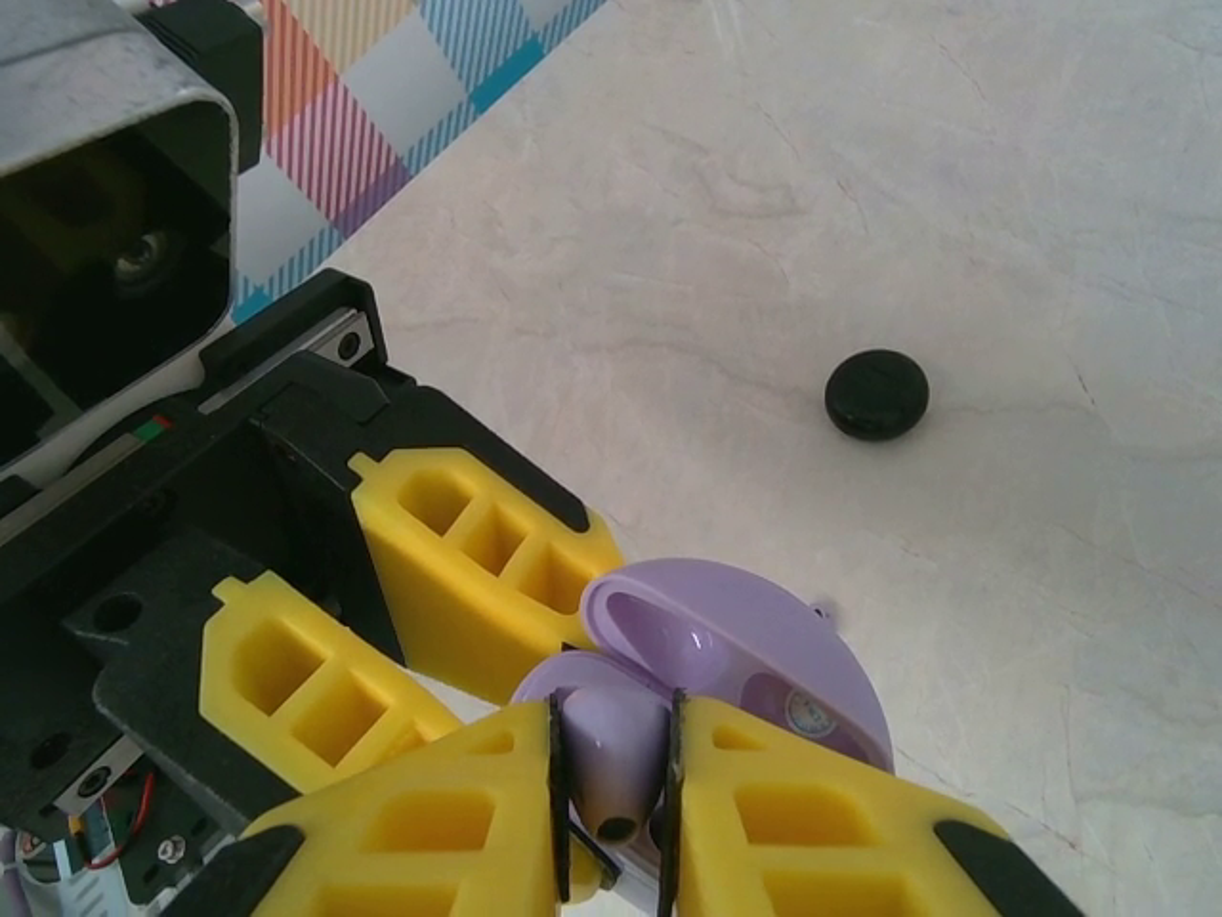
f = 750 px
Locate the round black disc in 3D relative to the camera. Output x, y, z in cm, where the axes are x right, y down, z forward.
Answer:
(13.5, -3.2, 36.8)
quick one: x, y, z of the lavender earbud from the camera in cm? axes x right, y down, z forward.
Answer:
(0.2, 3.2, 8.0)
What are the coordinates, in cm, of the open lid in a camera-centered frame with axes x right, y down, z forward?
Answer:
(2.3, 2.7, 10.2)
